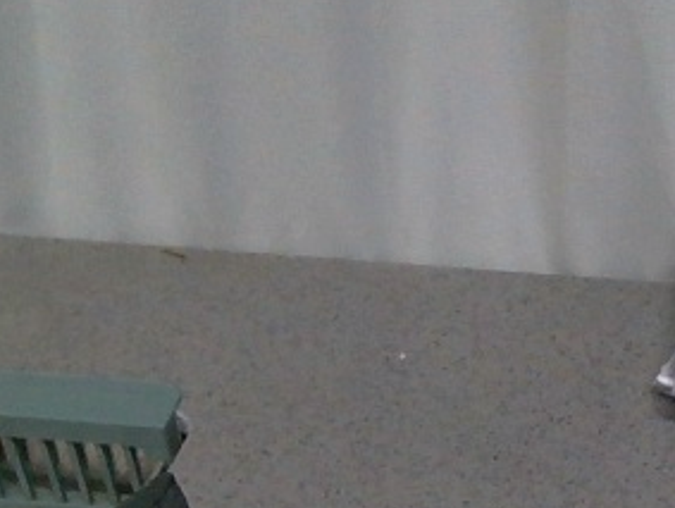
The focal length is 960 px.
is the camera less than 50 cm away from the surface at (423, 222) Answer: Nope
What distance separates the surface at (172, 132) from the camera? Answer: Approximately 67.5 cm
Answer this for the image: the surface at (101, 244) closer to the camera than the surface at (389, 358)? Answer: Nope
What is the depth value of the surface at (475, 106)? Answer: Approximately 60.9 cm
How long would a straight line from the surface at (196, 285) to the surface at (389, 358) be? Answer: Approximately 15.9 cm
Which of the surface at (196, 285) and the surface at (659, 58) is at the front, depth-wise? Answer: The surface at (659, 58)
